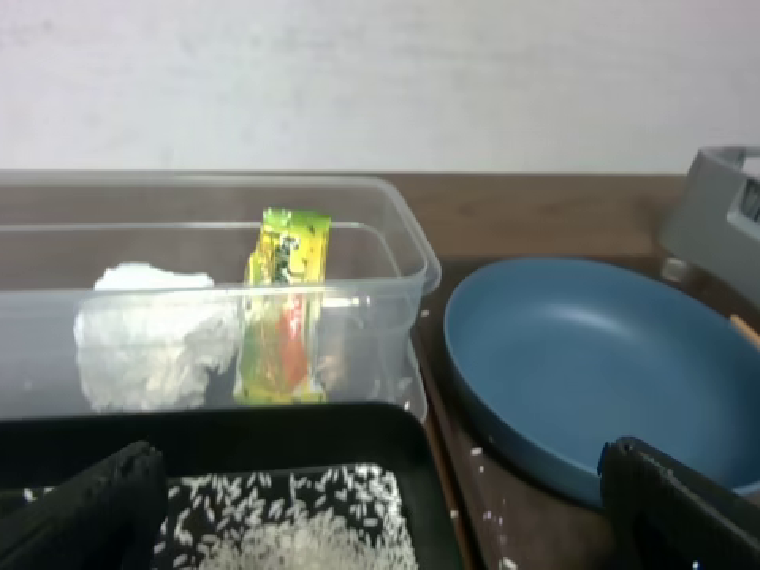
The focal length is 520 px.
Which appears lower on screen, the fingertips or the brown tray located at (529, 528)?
the brown tray located at (529, 528)

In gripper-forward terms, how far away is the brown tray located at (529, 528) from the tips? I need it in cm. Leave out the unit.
11

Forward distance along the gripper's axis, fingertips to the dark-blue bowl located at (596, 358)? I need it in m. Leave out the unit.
0.23

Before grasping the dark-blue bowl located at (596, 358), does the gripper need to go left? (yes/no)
no

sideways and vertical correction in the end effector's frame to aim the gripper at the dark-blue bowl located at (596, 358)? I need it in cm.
15 to the right, 13 down

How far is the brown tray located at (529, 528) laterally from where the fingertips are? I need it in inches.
3 to the right

